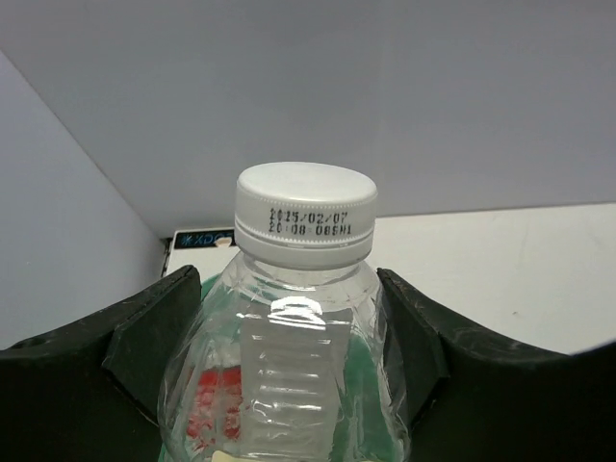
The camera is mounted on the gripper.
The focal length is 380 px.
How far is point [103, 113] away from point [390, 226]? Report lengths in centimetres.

Roughly 42.3 centimetres.

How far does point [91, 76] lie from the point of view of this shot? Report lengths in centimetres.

Roughly 39.5 centimetres.

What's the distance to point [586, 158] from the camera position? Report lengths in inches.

Roughly 19.2 inches.

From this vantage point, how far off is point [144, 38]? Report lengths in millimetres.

Roughly 360 millimetres.

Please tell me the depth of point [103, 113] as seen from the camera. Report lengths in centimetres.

Roughly 43.6 centimetres.

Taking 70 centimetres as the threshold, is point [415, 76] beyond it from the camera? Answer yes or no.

No.

